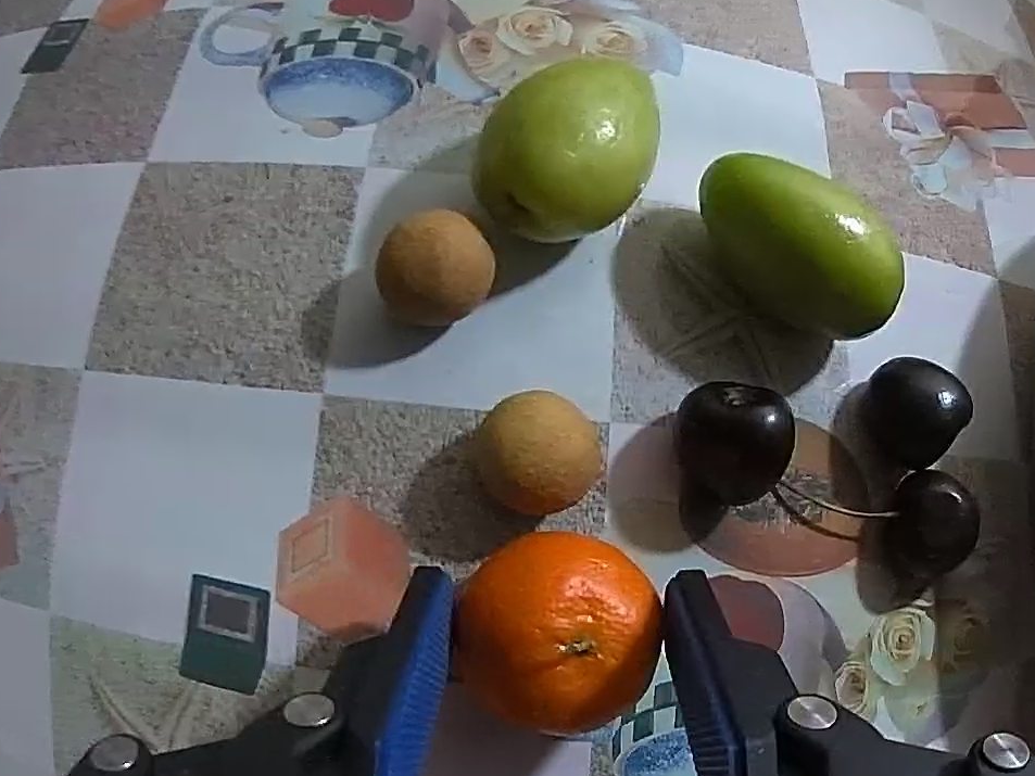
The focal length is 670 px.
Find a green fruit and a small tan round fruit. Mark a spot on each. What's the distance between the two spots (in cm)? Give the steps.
Green fruit: pixel (796, 240), depth ≈ 14.0 cm
Small tan round fruit: pixel (537, 446), depth ≈ 13.1 cm
Offset in the image plane ≈ 7.4 cm
Depth offset = 14.0 - 13.1 = 0.9 cm
Total distance = √(offset in the image plane² + depth offset²) = √(7.4² + 0.9²) = 7.5 cm
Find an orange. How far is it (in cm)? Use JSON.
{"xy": [554, 618], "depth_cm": 11.2}
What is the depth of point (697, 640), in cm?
9.7
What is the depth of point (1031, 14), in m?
0.232
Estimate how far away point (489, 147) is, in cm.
13.8
